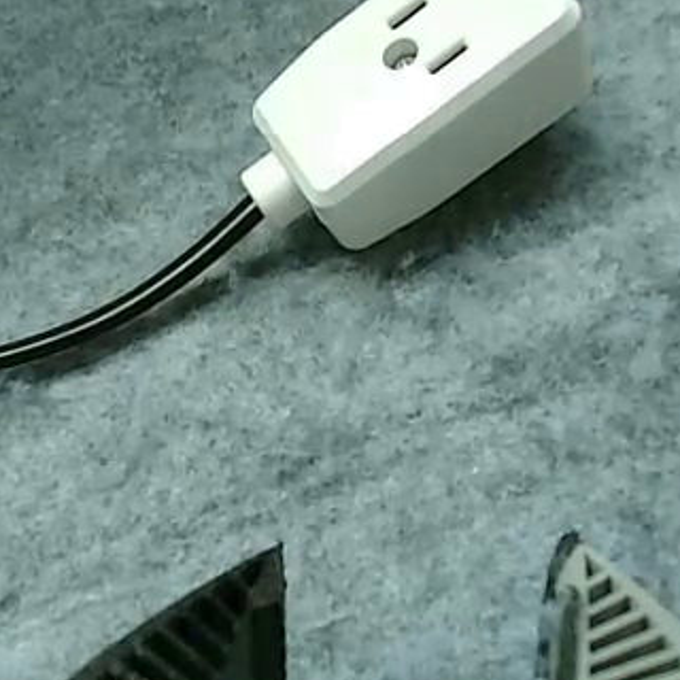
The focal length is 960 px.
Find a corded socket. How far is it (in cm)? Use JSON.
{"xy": [423, 81], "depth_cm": 14.5}
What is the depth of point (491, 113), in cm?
14.6
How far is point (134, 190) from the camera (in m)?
0.175
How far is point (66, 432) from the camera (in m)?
0.158
